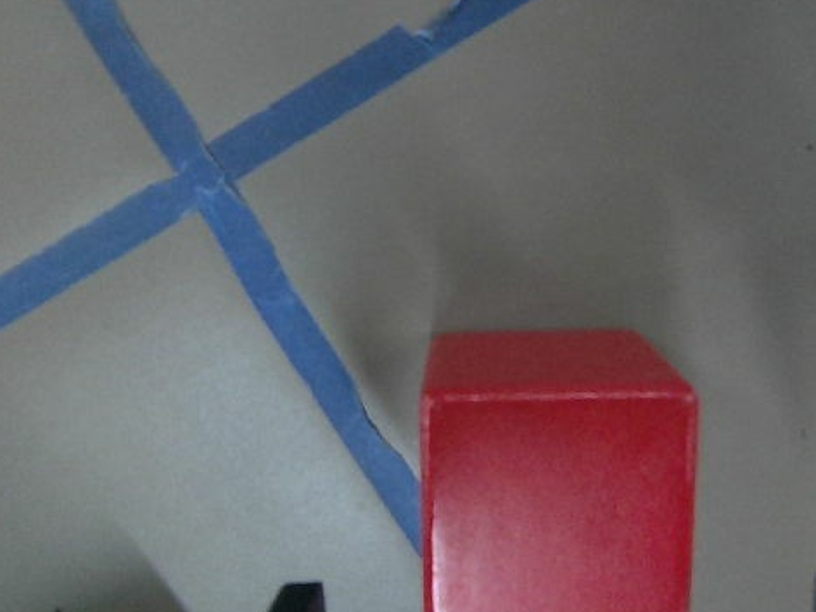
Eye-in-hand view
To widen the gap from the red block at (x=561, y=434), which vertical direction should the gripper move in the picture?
down
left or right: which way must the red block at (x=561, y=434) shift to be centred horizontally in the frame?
left
